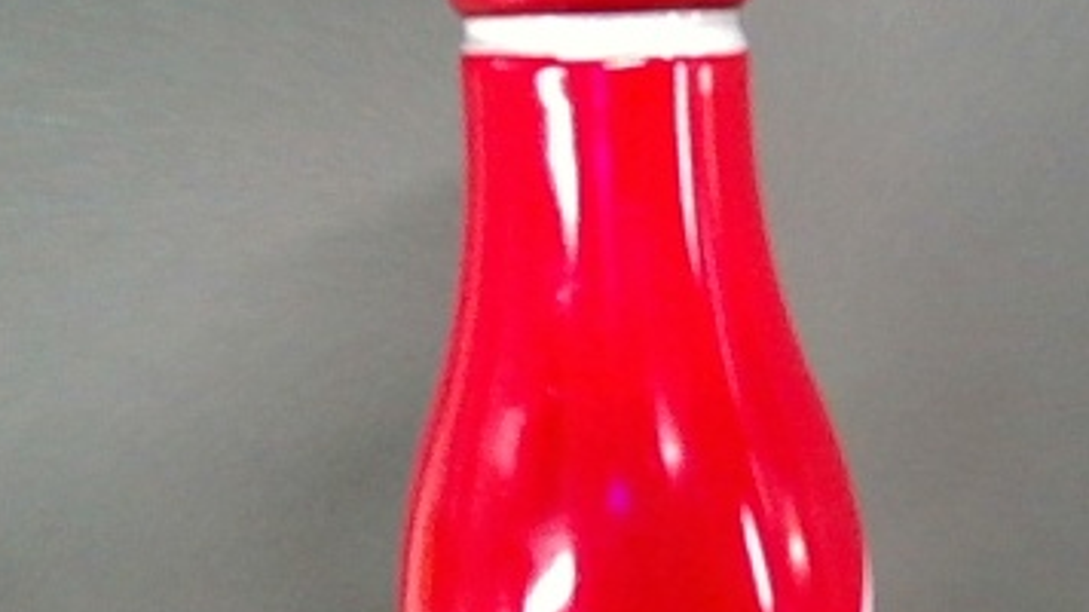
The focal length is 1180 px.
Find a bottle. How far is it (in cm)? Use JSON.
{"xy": [637, 592], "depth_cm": 11.1}
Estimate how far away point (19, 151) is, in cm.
24.0
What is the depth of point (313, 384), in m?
0.26
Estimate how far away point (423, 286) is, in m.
0.25
